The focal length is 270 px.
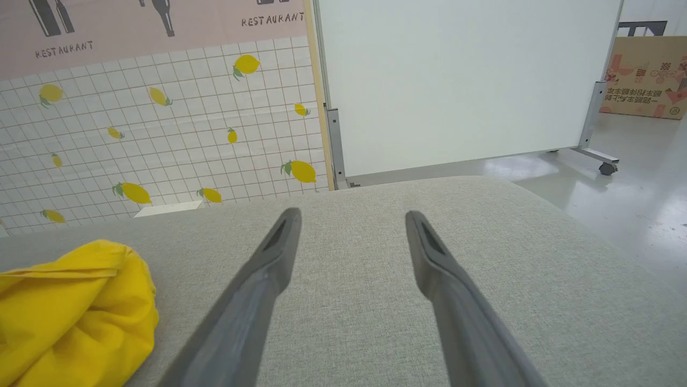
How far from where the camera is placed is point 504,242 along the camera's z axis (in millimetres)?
293

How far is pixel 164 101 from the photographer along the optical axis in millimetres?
768

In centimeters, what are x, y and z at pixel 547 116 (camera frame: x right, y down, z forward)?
(85.7, -32.1, 109.8)

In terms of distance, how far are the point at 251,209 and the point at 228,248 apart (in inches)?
4.04

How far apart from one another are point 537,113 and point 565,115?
0.136m

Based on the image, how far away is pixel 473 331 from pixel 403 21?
3.423ft

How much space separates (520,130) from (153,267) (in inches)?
51.84

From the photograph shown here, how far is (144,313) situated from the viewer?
197 mm

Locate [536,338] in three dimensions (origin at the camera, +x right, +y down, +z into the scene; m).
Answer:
(0.145, 0.110, 0.194)

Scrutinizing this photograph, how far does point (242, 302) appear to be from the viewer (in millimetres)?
66

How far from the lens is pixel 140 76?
2.402 feet

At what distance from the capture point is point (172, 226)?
374 millimetres

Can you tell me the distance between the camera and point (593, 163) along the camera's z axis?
1.200m

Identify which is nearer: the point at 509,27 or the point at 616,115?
the point at 509,27

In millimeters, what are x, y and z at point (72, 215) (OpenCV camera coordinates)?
(-971, 83, 903)

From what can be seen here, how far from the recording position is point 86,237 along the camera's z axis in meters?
0.370

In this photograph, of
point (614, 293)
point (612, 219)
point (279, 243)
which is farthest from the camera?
point (612, 219)

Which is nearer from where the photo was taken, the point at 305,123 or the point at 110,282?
the point at 110,282

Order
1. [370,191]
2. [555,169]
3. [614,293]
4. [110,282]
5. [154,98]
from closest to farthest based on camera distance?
1. [110,282]
2. [614,293]
3. [370,191]
4. [154,98]
5. [555,169]

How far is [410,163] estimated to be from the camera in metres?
1.134

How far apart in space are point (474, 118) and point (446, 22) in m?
0.379

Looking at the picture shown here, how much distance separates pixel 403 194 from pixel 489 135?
0.914 m

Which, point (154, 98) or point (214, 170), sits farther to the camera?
point (214, 170)
